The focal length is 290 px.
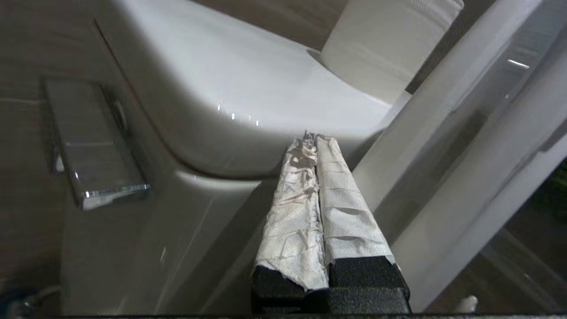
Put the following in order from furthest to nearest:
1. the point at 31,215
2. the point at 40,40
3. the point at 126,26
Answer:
1. the point at 31,215
2. the point at 40,40
3. the point at 126,26

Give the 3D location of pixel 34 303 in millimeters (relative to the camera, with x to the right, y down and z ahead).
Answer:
(-388, 218, 438)

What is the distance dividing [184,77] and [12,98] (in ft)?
0.891

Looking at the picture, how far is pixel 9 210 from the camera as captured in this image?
344 millimetres

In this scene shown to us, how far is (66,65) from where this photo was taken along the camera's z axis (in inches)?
11.40

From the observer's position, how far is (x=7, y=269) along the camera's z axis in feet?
1.292

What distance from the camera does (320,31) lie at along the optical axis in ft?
1.677

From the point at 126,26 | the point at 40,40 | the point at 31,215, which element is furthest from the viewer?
the point at 31,215

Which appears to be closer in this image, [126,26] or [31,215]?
[126,26]

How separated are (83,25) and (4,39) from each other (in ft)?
0.205

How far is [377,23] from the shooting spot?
25.8cm

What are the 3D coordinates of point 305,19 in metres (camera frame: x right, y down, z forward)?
(0.036, -0.236, 0.465)

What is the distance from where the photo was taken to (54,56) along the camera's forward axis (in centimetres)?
27.9

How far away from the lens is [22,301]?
428 mm

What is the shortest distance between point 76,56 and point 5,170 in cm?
15.4

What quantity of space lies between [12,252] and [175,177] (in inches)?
16.39

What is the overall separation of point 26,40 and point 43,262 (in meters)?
0.332

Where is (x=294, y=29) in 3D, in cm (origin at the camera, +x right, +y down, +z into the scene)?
(1.7, -22.0, 46.6)

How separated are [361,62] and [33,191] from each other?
0.413 meters

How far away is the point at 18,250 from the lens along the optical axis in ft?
1.262

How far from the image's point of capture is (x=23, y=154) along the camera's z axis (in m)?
0.314

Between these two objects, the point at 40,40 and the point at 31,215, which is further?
the point at 31,215
